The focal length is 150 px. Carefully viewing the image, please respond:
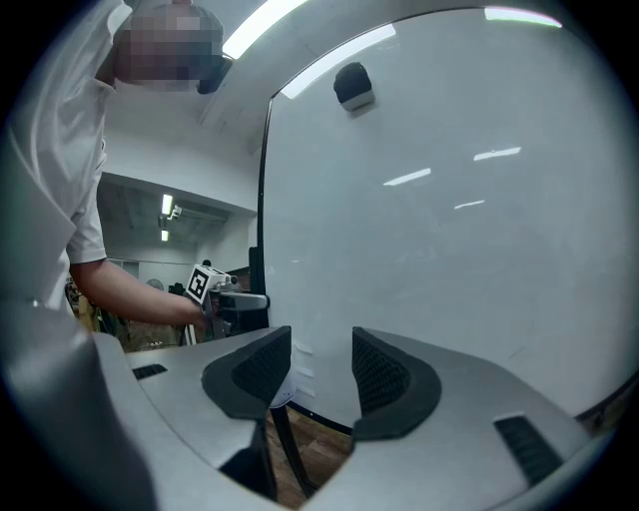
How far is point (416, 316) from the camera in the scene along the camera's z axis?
0.505 feet

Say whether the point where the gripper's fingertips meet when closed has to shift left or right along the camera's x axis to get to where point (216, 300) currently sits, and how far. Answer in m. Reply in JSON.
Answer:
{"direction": "left", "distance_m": 0.207}

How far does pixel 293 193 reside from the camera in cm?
25.8

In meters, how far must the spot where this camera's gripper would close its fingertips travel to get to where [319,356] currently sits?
0.151

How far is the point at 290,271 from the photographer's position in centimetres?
24.5

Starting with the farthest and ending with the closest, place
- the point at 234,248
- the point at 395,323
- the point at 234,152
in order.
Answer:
the point at 234,248
the point at 234,152
the point at 395,323

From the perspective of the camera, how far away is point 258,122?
1705mm

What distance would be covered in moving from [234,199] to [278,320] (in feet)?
7.081

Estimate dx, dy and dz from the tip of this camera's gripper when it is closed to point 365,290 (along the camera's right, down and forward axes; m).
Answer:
(0.063, -0.007, 0.080)

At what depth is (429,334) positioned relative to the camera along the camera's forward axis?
146 mm

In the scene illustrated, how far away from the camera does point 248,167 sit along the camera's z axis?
2044 mm

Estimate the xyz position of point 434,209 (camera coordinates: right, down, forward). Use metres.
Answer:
(0.133, -0.054, 0.150)

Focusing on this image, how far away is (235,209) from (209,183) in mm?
511

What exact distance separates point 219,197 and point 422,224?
222.9cm

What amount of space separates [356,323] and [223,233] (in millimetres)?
4271

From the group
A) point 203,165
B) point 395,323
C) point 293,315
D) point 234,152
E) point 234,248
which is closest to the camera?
point 395,323

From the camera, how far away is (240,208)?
77.23 inches

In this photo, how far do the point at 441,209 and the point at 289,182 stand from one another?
24.9 cm

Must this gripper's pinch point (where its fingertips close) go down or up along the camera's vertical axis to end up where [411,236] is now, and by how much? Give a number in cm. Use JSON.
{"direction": "up", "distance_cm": 7.6}

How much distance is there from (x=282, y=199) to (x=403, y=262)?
230 millimetres

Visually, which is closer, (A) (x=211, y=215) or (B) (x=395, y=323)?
(B) (x=395, y=323)

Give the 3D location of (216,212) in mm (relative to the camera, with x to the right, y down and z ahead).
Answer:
(-2688, -1100, 3316)

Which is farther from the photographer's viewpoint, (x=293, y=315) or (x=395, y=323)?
(x=293, y=315)

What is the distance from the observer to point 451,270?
0.454ft

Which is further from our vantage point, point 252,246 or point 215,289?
point 252,246

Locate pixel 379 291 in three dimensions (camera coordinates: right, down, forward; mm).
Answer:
(72, 45, 178)

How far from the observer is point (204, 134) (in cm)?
144.7
